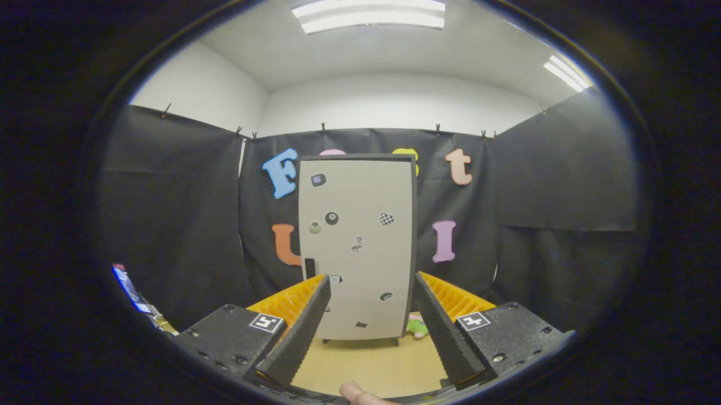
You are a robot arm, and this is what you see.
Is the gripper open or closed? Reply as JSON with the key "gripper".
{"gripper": "open"}
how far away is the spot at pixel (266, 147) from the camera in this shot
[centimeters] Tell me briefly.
Depth: 119.0cm.
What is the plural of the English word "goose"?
Geese
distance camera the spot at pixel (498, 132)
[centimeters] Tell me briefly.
The depth is 107.1cm.
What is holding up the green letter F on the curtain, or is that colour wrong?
The colour is wrong; the F is blue.
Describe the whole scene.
A tall white panel with a dark edge and several small stickers stands upright in front of the gripper. Black curtains hang behind it with large colourful letters on them, and there are bright lights on the white ceiling. The surface below is a light yellowish tan, and a fingertip shows at the bottom edge.
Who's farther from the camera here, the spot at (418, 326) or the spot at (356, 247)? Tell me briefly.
The spot at (418, 326) is the farther one.
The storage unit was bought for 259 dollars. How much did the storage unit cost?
259 dollars
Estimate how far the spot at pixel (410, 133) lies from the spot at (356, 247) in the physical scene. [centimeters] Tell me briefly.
Around 98.9cm, point to point.
